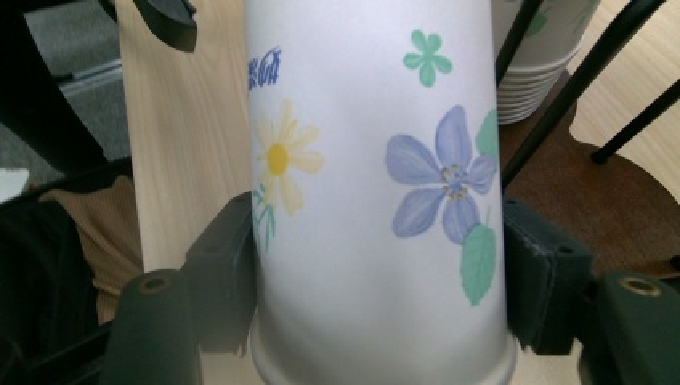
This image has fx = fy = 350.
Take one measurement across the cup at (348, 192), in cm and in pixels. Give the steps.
Physical size ≈ 4.4 cm
Endpoints: (251, 195), (498, 189)
Size in pixels = √((498 - 251)² + (195 - 189)²) = 247 px
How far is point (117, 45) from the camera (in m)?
1.226
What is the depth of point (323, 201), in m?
0.054
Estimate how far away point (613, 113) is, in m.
0.224
